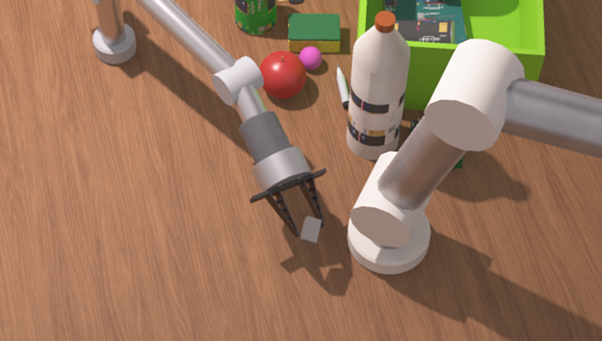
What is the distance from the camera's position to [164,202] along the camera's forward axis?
2.089 m

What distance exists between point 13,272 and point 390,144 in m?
0.642

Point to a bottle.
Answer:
[378,89]

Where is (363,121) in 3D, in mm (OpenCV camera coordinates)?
(101, -79, 2058)

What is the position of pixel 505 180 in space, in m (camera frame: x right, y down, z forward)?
(0.338, 0.017, 2.122)

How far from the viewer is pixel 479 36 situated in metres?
2.287

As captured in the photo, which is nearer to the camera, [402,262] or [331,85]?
[402,262]

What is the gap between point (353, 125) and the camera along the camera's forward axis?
2.089 meters

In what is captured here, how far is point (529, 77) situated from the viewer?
2.102 meters

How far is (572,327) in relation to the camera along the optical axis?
1976mm

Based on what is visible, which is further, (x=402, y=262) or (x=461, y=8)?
(x=461, y=8)

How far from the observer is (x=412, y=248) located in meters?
2.008

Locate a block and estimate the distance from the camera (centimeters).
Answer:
(310,231), 195.3 centimeters

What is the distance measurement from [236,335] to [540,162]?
59.4 cm

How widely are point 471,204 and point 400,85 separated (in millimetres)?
248

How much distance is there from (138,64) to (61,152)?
220 mm

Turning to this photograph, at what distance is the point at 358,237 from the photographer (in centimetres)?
201.7

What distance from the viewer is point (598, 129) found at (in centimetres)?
165.2

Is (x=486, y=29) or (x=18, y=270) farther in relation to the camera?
(x=486, y=29)
